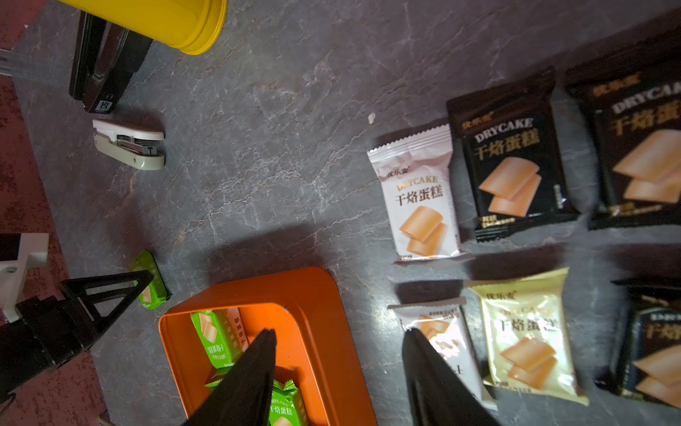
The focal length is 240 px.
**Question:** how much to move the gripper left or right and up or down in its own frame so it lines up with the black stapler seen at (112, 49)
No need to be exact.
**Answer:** left: 10 inches, then up: 5 inches

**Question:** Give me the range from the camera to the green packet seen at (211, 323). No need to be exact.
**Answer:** about 10 inches

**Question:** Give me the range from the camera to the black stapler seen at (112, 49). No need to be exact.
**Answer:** about 10 inches

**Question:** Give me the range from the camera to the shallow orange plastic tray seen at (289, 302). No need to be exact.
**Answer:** about 7 inches

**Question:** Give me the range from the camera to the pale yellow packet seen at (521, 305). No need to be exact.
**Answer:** about 6 inches

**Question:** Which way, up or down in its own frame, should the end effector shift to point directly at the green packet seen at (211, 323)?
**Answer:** down

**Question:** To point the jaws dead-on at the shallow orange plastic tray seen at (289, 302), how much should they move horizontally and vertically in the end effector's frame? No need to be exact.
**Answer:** left: 1 inch, down: 2 inches

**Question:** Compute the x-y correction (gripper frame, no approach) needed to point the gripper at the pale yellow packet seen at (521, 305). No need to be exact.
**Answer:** right: 5 inches, then down: 1 inch

